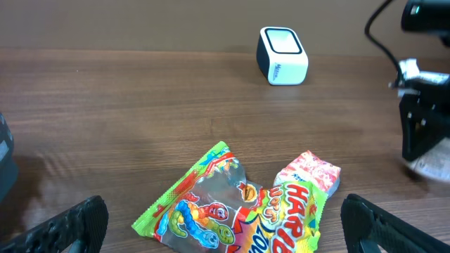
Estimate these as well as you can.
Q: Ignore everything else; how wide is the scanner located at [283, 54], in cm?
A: 11.2
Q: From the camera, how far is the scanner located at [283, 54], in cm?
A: 47.2
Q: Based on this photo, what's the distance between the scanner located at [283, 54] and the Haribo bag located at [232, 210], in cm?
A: 36.9
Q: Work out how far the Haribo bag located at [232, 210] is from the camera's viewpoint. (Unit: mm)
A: 201
